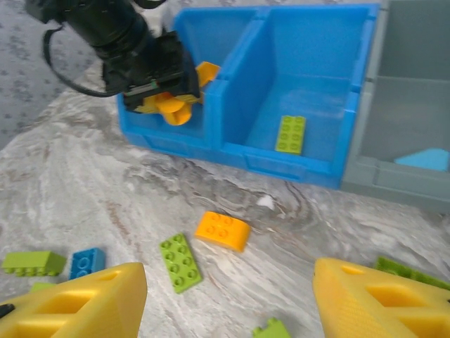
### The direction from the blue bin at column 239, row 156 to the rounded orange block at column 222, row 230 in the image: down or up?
down

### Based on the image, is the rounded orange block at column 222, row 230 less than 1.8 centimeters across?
no

